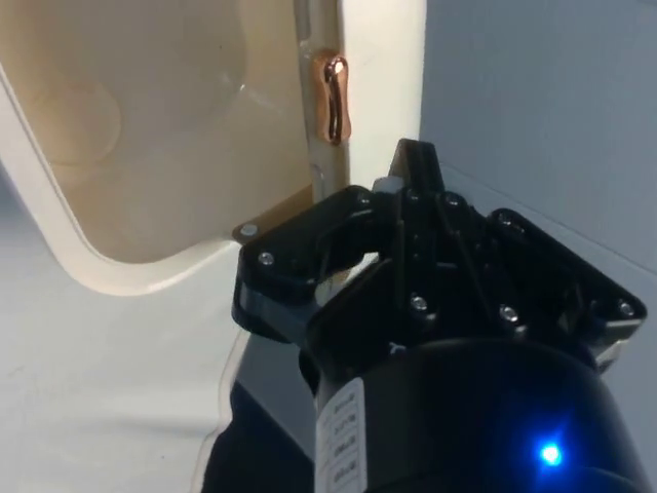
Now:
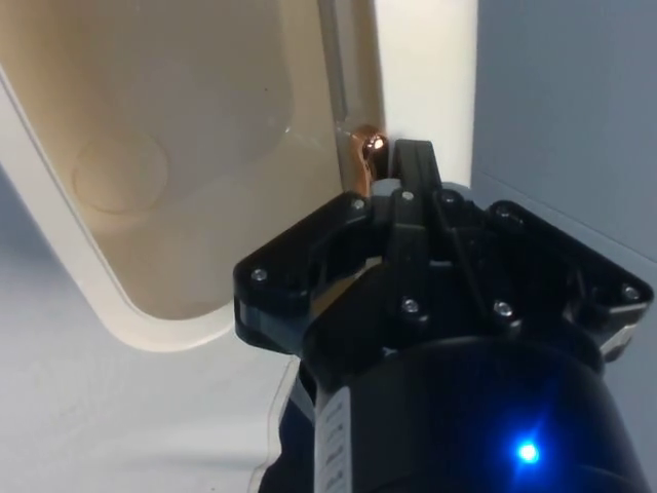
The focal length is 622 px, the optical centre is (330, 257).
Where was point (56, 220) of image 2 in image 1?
[15, 150]
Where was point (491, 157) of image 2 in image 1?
[436, 140]
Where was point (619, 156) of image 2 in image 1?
[556, 138]
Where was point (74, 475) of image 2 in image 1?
[21, 437]
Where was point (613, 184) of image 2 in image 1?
[550, 165]
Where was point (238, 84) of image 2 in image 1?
[193, 40]
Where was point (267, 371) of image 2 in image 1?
[218, 337]
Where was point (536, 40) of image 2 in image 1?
[479, 25]
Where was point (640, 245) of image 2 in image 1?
[574, 224]
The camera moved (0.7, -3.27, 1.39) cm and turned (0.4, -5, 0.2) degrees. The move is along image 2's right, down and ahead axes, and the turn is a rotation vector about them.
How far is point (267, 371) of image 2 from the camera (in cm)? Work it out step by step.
In image 1: (218, 337)
Lens distortion: small
With the camera's turn undone = (218, 337) rotated by (-0.4, 5, -0.2) degrees = (274, 341)
Shift in y = 341 - 371 = -30 px
Pixels from centre = 341 - 257 = 84 px
Depth = (focal length * move down - pixels from centre * move ahead) / shift = (622 * (-3.27) - 84 * 1.39) / (-30) = (-2033.94 - 116.76) / (-30) = -2150.7 / (-30) = 71.7 cm
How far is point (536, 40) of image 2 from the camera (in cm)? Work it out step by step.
In image 1: (479, 25)
Lens distortion: small
With the camera's turn undone = (479, 25) rotated by (-0.4, 5, -0.2) degrees = (536, 24)
Shift in y = 24 - 40 = -16 px
Pixels from centre = 24 - 257 = -233 px
Depth = (focal length * move down - pixels from centre * move ahead) / shift = (622 * (-3.27) - (-233) * 1.39) / (-16) = (-2033.94 - (-323.87)) / (-16) = -1710.07 / (-16) = 106.9 cm
